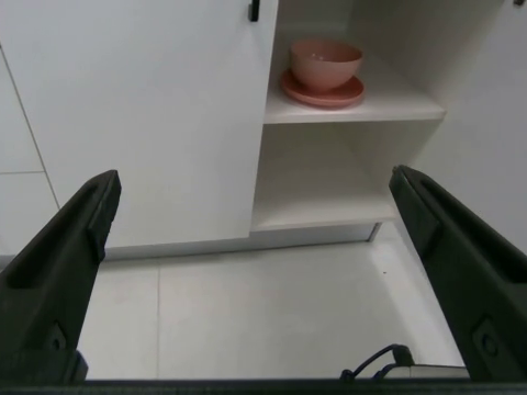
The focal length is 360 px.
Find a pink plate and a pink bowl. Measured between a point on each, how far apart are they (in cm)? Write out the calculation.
Pink plate: pixel (345, 97), depth ≈ 68.5 cm
Pink bowl: pixel (327, 71), depth ≈ 66.5 cm
Offset in the image plane ≈ 5.6 cm
Depth offset = 68.5 − 66.5 = 2.0 cm
Distance = √(offset in the image plane² + depth offset²) = √(5.6² + 2.0²) = 5.9 cm
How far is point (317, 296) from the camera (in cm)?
83.7
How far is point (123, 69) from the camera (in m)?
0.534
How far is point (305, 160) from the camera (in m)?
0.991
